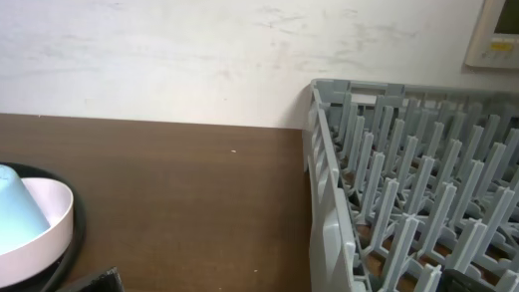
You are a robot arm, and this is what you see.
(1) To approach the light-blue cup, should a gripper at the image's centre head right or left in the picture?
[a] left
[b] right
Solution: [a]
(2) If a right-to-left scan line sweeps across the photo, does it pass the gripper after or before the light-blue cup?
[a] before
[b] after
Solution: [a]
